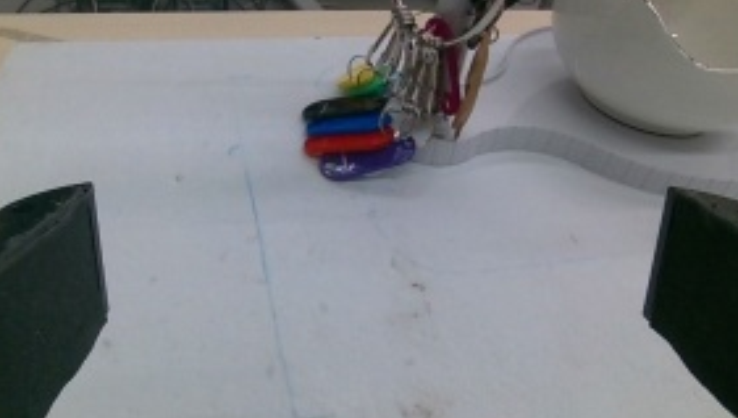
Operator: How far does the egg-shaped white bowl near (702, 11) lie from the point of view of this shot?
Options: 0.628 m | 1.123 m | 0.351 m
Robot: 0.351 m
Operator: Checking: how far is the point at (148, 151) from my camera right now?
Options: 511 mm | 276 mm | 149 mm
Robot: 276 mm
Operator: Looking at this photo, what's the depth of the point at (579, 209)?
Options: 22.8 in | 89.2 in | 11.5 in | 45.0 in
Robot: 11.5 in
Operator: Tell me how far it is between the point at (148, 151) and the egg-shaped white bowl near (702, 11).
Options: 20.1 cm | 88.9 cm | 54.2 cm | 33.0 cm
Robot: 33.0 cm
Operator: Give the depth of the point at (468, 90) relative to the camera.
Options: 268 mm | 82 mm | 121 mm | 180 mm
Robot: 268 mm
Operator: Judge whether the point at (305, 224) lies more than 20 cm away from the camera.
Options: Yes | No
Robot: Yes
